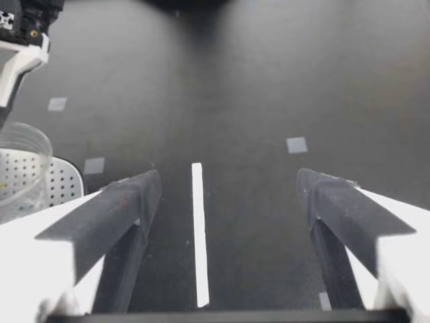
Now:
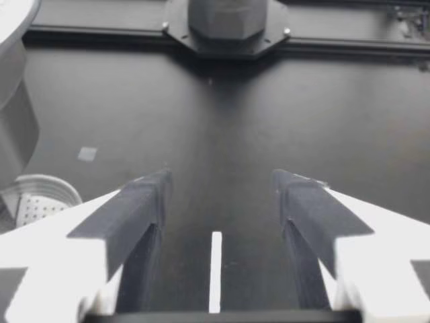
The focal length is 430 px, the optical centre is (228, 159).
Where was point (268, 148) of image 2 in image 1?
[244, 73]
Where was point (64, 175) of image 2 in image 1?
[35, 128]
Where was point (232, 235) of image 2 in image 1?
[213, 166]
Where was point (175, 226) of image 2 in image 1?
[153, 164]
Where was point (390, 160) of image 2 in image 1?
[375, 68]
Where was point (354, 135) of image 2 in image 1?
[335, 48]
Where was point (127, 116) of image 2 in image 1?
[95, 60]
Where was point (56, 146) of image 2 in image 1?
[25, 100]
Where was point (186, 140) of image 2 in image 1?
[158, 77]
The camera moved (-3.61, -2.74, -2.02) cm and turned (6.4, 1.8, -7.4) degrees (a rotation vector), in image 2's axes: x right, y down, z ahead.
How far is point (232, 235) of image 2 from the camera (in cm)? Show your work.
Match in image 1: (213, 166)
Lens distortion: small
With the camera's turn undone = (213, 166) rotated by (-6.4, -1.8, 7.4) degrees = (195, 211)
Disparity in x = 195 − 232 = -37 px
Pixels from centre = 195 − 228 = -33 px
Depth = (focal length × move right − pixels from centre × move ahead) / disparity = (430 × (-3.61) − (-33) × (-2.02)) / (-37) = (-1552.3 − 66.66) / (-37) = -1618.96 / (-37) = 43.8 cm
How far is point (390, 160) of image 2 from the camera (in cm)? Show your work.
Match in image 1: (375, 68)
Lens distortion: small
With the camera's turn undone = (375, 68) rotated by (-6.4, -1.8, 7.4) degrees = (365, 136)
Disparity in x = 365 − 390 = -25 px
Pixels from centre = 365 − 228 = 137 px
Depth = (focal length × move right − pixels from centre × move ahead) / disparity = (430 × (-3.61) − 137 × (-2.02)) / (-25) = (-1552.3 − (-276.74)) / (-25) = -1275.56 / (-25) = 51.0 cm
